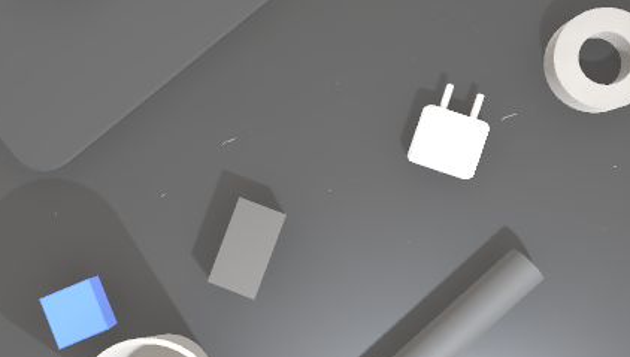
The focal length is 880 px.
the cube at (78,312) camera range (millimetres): 509
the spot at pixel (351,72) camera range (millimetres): 559
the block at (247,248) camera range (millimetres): 527
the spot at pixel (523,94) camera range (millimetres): 564
